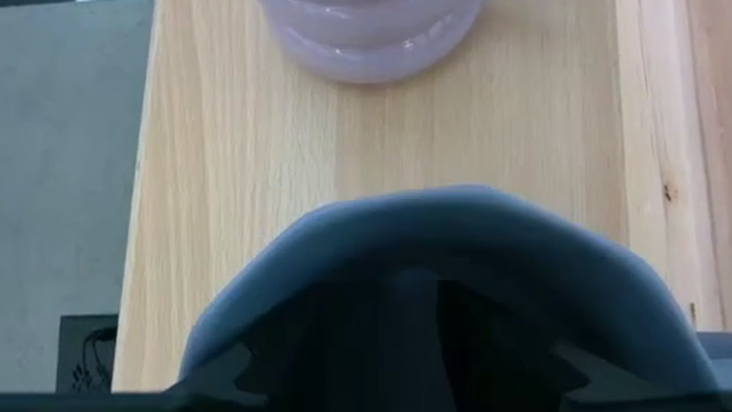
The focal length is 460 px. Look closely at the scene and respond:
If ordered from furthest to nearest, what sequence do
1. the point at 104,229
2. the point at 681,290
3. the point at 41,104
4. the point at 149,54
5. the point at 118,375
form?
the point at 41,104
the point at 104,229
the point at 681,290
the point at 149,54
the point at 118,375

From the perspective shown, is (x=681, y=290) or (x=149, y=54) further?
(x=681, y=290)

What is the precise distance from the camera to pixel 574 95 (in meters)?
0.176

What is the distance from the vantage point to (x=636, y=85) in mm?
325

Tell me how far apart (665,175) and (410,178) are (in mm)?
223

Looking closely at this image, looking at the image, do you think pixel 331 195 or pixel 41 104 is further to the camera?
pixel 41 104

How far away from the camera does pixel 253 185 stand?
0.184 m

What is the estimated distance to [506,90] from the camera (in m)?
0.179

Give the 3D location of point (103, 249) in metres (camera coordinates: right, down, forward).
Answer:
(-0.759, 0.125, 1.272)

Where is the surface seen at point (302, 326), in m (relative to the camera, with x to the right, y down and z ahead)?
(-0.011, 0.021, 0.079)

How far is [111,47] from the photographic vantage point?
140.1cm

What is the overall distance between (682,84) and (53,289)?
1508mm

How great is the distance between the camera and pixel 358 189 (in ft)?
0.584

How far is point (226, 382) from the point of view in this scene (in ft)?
0.194

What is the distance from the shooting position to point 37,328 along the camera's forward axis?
4.115ft

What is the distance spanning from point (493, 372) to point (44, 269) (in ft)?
5.122

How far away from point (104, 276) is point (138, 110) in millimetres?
500

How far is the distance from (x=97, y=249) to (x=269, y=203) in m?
1.325

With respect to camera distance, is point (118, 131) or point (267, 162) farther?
point (118, 131)

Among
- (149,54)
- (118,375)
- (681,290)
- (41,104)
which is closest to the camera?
(118,375)

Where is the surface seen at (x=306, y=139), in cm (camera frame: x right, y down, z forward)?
(-2.4, -2.6, 18.4)

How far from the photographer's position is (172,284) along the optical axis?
0.180 metres

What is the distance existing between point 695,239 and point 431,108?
227 millimetres
